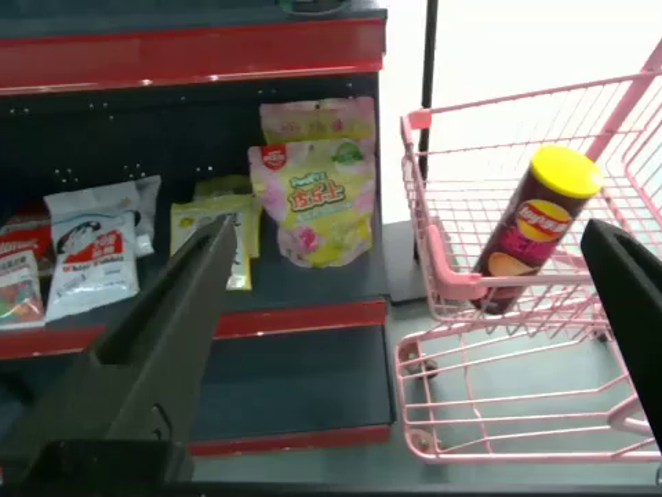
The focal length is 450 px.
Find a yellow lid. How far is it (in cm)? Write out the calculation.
Location: (564, 170)
Opposite edges: (533, 158), (601, 186)
Size in the image = √((601 - 533)² + (186 - 158)²) = 74 px
True size ≈ 6.2 cm
Distance from the camera = focal length × true size / size in the image = 450 × 6.2 / 74 = 37.7 cm
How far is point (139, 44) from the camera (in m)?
0.346
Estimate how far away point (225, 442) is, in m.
0.922
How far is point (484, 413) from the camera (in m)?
1.092
